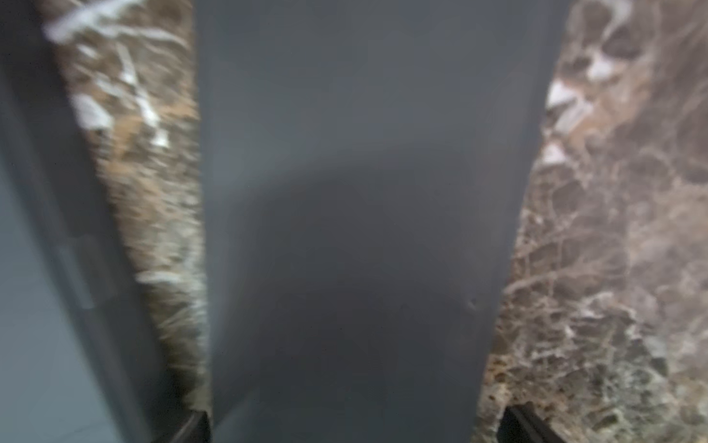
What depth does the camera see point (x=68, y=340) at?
Somewhere near 8 cm.
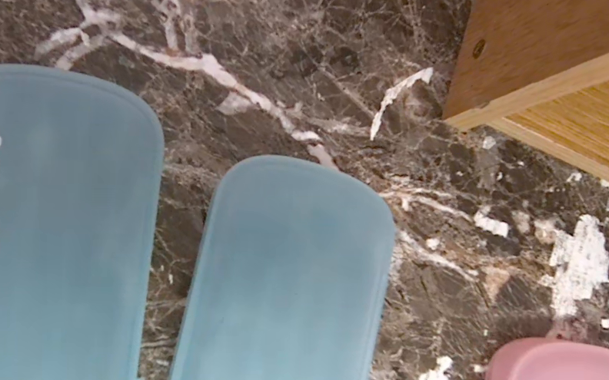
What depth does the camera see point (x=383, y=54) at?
Somewhere near 23 cm.
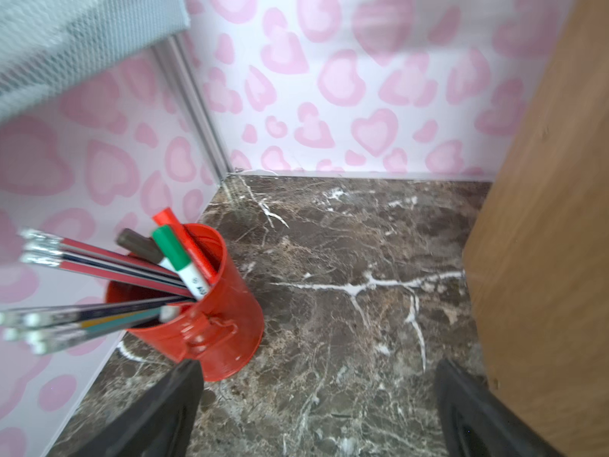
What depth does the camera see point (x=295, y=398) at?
Somewhere near 24 cm.
